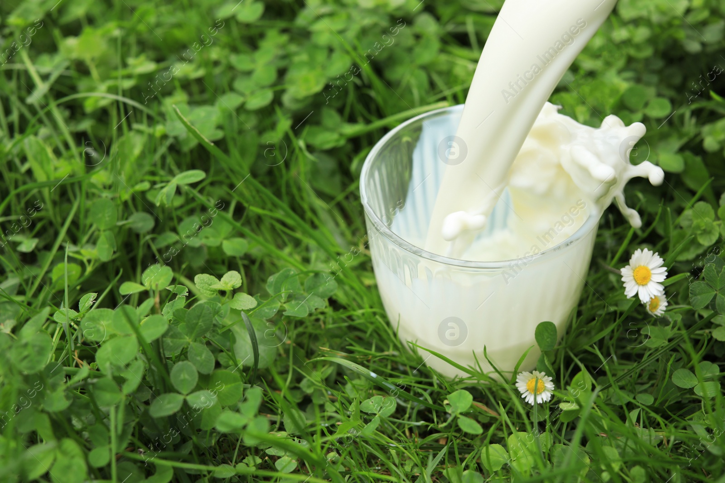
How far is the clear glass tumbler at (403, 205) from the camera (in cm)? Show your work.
Opposite edges: (363, 166), (565, 330)
Physical size ≈ 12.5 cm
Size in pixels = √((565 − 363)² + (330 − 166)²) = 260 px
Focal length ≈ 1680 px
Distance = focal length × physical size ÷ size in pixels = 1680 × 12.5 ÷ 260 = 80.8 cm
